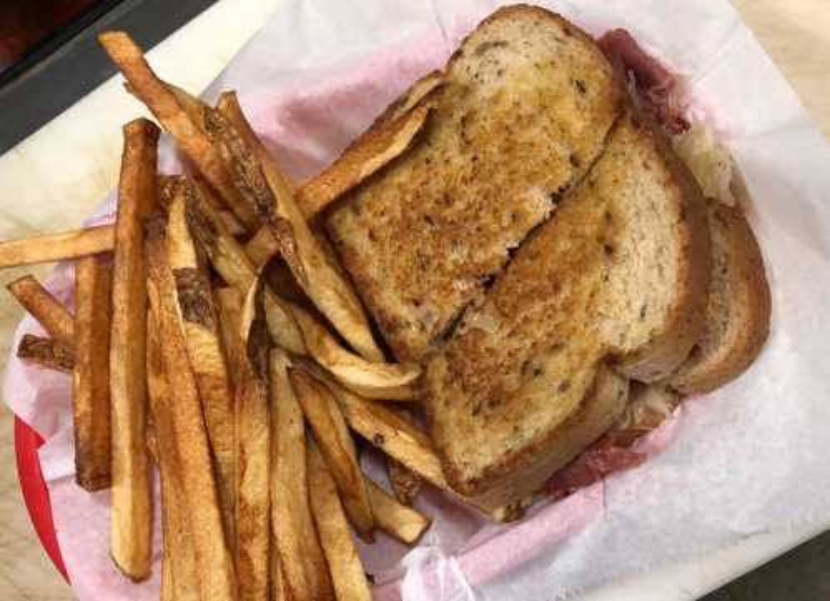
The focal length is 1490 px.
Input: What's the actual width across the sandwich half located at column 573, row 325 (centimetres)? Return JSON.
Output: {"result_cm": 5}
Input: Do you know how wide the french fry located at column 130, row 358 is (centimetres)? Return JSON.
Output: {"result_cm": 1}
Input: From the red plastic basket located at column 37, row 491, how far is the french fry located at column 130, row 358 (centimetres)? Return JSON.
Output: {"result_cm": 7}
Input: wondering how long the french fry located at column 130, row 358 is
In centimetres, please. Return JSON.
Output: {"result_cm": 13}
